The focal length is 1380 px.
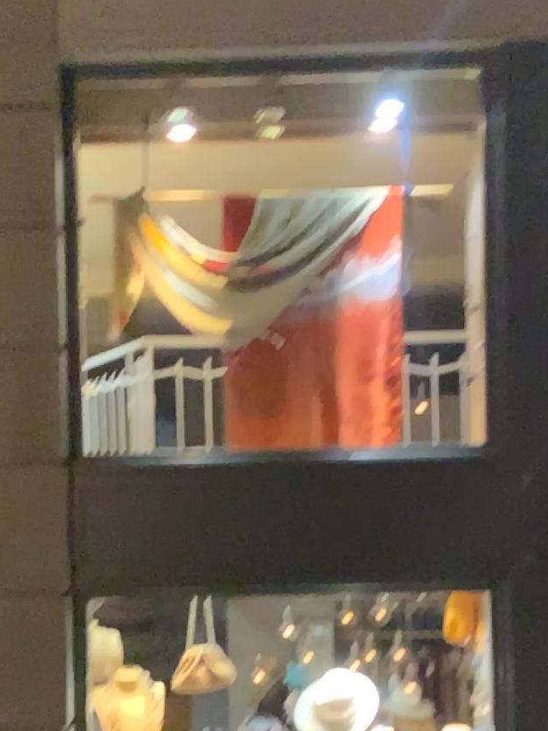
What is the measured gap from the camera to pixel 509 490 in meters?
4.94

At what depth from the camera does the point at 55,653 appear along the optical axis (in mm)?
4733

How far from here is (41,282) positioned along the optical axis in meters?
4.86

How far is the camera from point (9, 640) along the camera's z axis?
472 cm

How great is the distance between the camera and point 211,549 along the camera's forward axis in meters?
4.89

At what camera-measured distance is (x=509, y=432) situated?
499 centimetres

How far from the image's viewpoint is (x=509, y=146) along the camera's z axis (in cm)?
505

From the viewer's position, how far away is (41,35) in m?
4.94

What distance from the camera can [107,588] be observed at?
16.1 ft

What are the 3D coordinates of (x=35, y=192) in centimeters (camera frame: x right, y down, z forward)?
(-84, -61, 488)
